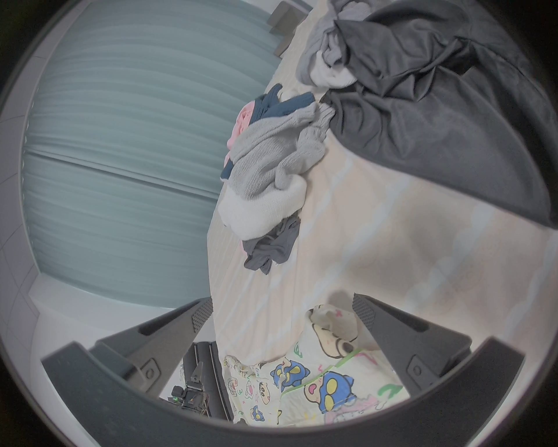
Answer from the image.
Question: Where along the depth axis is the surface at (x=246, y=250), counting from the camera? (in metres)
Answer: That's 0.256 metres.

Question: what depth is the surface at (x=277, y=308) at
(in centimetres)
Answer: The depth is 23.4 centimetres.

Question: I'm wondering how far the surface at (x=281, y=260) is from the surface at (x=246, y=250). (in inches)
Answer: Roughly 2.5 inches in a straight line.

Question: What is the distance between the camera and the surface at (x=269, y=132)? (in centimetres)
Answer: Roughly 21.1 centimetres.

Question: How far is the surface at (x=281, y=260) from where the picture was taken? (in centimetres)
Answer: Depth: 24.9 centimetres.

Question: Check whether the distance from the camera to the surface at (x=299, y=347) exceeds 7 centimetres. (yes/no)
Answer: Yes

